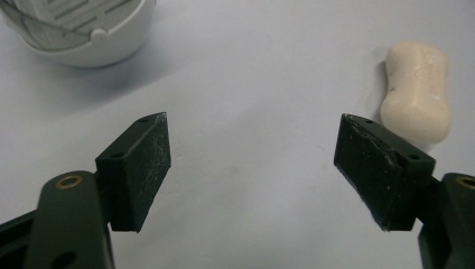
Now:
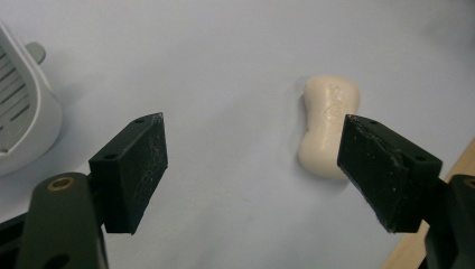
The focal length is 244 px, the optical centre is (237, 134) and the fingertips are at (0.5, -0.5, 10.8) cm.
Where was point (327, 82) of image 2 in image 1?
[418, 46]
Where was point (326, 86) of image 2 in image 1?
[416, 50]
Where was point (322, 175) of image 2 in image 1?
[406, 134]
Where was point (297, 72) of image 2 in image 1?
[375, 41]
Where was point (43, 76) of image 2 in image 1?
out of view
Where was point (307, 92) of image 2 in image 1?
[392, 56]
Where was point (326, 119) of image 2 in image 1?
[417, 79]
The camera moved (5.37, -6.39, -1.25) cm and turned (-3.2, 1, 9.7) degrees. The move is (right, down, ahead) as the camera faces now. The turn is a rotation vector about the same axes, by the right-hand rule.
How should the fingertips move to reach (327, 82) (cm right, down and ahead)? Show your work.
Match in image 1: (418, 46)
Lens distortion: small
Corrected for the turn = (418, 46) rotated by (3.2, -1, -9.7) degrees = (397, 2)
Disparity in y = 2 - 82 = -80 px
Pixels from centre = 2 - 134 = -132 px
Depth = (focal length * move down - pixels from centre * move ahead) / disparity = (244 * (-6.39) - (-132) * (-1.25)) / (-80) = (-1559.16 - 165) / (-80) = -1724.16 / (-80) = 21.6 cm
Right of the camera = (x - centre x) * depth / focal length = (327 - 237) * 21.6 / 244 = 8.0 cm
Down from the camera = (y - centre y) * depth / focal length = (82 - 134) * 21.6 / 244 = -4.6 cm
From the fingertips = (right, down, depth) - fingertips = (8.0, -4.6, 21.6) - (0.5, -0.5, 10.8) = (7.5, -4.1, 10.8) cm
Would closing now pinch that exact spot? no
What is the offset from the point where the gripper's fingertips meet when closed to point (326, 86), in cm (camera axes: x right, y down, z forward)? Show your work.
Match in image 1: (416, 50)
Lens distortion: small
Corrected for the turn = (416, 50) rotated by (3.2, -1, -9.7) degrees = (396, 6)
Disparity in y = 6 - 86 = -80 px
Pixels from centre = 6 - 134 = -128 px
Depth = (focal length * move down - pixels from centre * move ahead) / disparity = (244 * (-6.39) - (-128) * (-1.25)) / (-80) = (-1559.16 - 160) / (-80) = -1719.16 / (-80) = 21.5 cm
Right of the camera = (x - centre x) * depth / focal length = (326 - 237) * 21.5 / 244 = 7.8 cm
Down from the camera = (y - centre y) * depth / focal length = (86 - 134) * 21.5 / 244 = -4.2 cm
From the fingertips = (right, down, depth) - fingertips = (7.8, -4.2, 21.5) - (0.5, -0.5, 10.8) = (7.3, -3.7, 10.7) cm
Would closing now pinch that exact spot? no
